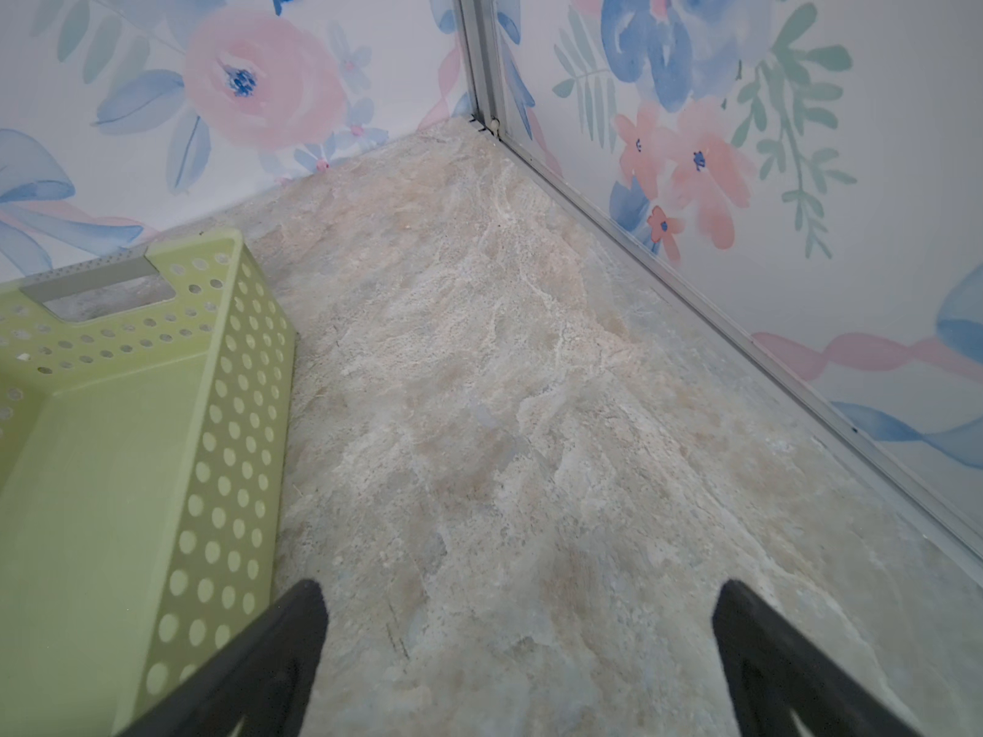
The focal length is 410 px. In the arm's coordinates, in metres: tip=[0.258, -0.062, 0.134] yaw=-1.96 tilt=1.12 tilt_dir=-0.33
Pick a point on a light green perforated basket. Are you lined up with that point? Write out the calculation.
Light green perforated basket: pixel (125, 413)
Where the gripper would land if lowered vertically: (554, 658)
Gap right in the picture: about -0.309 m
Gap up in the picture: about 0.139 m
Picture right, in the arm's axes = (cos(yaw), sin(yaw)) = (cos(-1.96), sin(-1.96)) = (-0.379, -0.925)
Picture up, in the arm's axes = (-sin(yaw), cos(yaw)) = (0.925, -0.379)
Move = gap right * picture right + gap up * picture up = -0.309 * (-0.379, -0.925) + 0.139 * (0.925, -0.379) = (0.246, 0.233) m
New position = tip + move = (0.258, -0.062) + (0.246, 0.233) = (0.504, 0.171) m
Length of the move = sqrt(0.246^2 + 0.233^2) = 0.339 m
Lined up (within 0.02 m)? 0.339 >= 0.02, so no
